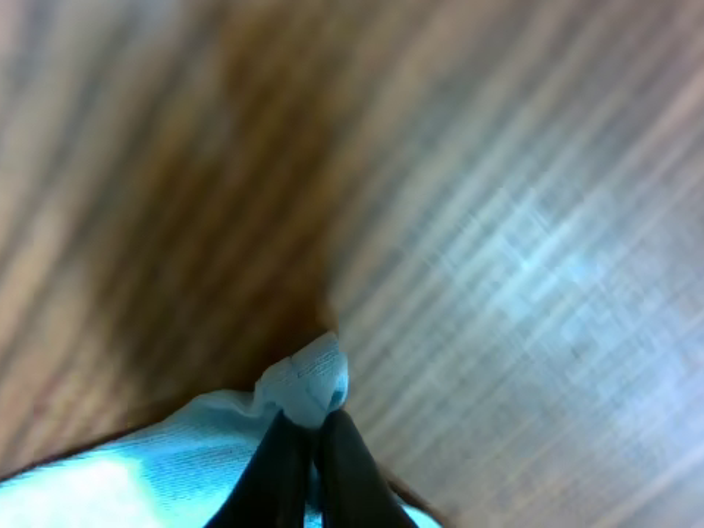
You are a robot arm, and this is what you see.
<question>The spot at pixel <635, 219> and the spot at pixel <603, 495>: which of them is farther from the lens?</question>
<answer>the spot at pixel <603, 495></answer>
<question>The spot at pixel <418, 361> and the spot at pixel <511, 96>: which of them is farther from the lens?</question>
<answer>the spot at pixel <418, 361></answer>
<question>Work out how far the spot at pixel <210, 404> is from the spot at pixel <489, 404>. No need to be exact. Don't use digits.</question>
<answer>six centimetres</answer>
